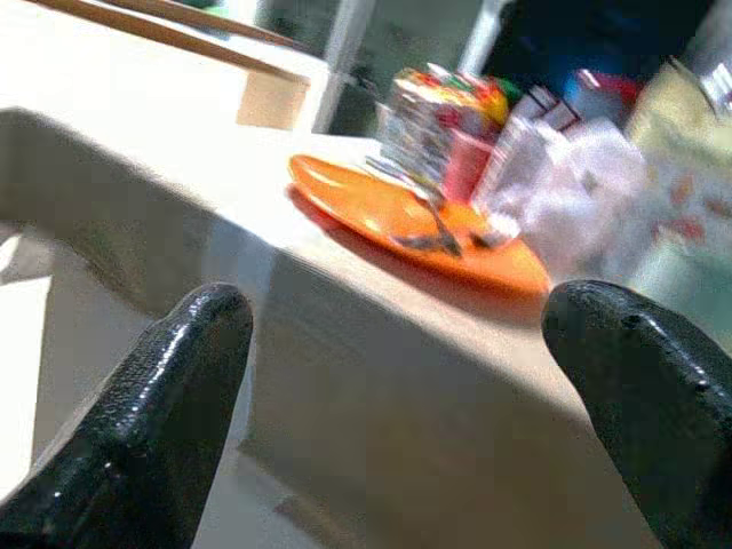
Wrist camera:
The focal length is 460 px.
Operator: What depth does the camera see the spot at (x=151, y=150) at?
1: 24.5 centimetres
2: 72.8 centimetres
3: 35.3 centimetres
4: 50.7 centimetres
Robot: 3
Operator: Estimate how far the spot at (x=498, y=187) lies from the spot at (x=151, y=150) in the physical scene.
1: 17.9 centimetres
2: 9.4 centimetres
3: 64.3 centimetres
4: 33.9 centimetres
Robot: 4
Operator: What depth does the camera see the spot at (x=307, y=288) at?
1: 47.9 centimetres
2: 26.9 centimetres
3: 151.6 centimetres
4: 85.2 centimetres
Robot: 2
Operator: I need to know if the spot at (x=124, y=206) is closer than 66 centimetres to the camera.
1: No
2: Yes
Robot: 2
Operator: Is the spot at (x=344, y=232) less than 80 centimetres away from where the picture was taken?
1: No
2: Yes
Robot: 2
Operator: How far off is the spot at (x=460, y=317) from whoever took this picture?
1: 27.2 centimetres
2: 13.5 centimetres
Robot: 1
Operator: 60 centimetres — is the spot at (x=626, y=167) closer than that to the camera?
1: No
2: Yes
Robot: 2
